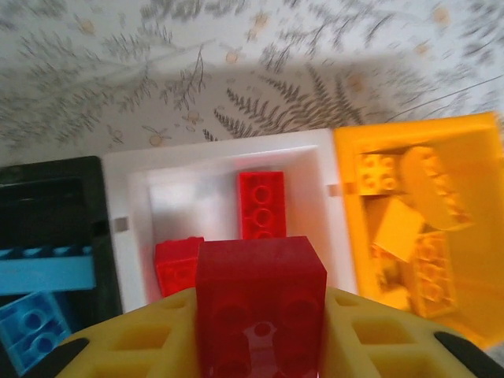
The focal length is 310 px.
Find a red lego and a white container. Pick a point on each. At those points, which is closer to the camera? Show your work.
Red lego: pixel (261, 287), depth ~ 7.5 cm
White container: pixel (172, 193), depth ~ 22.4 cm
Compare the depths: 7.5 < 22.4
Closer to the camera: red lego
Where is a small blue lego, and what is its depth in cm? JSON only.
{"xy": [37, 320], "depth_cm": 18.2}
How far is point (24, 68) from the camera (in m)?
0.212
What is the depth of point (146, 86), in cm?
22.9
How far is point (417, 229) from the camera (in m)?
0.229
